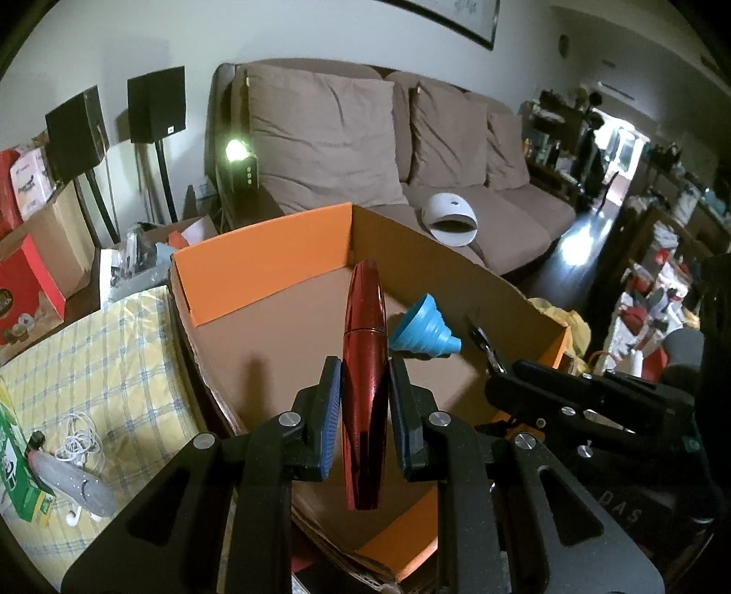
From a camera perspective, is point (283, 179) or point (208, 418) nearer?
point (208, 418)

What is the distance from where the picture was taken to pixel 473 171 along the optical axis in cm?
122.2

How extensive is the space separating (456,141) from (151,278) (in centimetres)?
125.8

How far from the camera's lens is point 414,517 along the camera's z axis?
0.470 feet

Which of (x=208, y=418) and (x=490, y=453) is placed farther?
(x=208, y=418)

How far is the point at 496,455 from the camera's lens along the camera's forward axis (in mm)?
64

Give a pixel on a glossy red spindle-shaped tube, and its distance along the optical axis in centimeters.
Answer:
[362,366], 11.0 centimeters

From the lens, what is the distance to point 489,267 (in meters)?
0.845

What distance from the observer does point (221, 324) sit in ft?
0.933

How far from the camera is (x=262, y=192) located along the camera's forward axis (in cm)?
57.1

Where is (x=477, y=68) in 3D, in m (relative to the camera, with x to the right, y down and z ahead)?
(0.734, -1.444, 1.267)

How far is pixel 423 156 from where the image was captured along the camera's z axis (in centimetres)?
105.8

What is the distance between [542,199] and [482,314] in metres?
1.553

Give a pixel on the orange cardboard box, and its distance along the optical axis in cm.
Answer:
(255, 256), 29.2 cm

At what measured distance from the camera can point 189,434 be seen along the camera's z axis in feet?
0.592

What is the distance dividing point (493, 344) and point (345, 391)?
8.48 inches

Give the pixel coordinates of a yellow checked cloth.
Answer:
(91, 366)

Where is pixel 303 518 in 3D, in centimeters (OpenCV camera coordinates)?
(-2.5, 9.4, 8.8)

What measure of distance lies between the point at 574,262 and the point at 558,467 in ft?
8.091

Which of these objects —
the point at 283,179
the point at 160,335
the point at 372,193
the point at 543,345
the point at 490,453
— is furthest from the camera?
the point at 372,193
